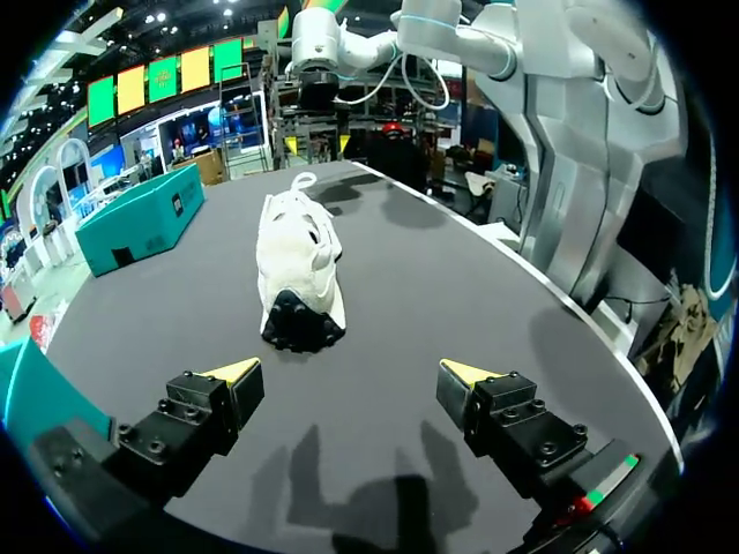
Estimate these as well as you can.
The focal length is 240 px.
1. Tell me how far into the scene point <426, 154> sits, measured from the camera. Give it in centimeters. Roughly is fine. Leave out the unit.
277
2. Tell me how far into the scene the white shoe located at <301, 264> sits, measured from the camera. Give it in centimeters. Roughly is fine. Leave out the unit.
19
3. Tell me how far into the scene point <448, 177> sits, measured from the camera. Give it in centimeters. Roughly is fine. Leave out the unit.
370
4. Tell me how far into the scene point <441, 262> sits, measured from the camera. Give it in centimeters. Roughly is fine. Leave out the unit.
36
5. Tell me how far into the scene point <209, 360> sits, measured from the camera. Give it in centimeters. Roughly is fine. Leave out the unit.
22
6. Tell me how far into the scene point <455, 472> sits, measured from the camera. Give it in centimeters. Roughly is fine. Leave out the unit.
13
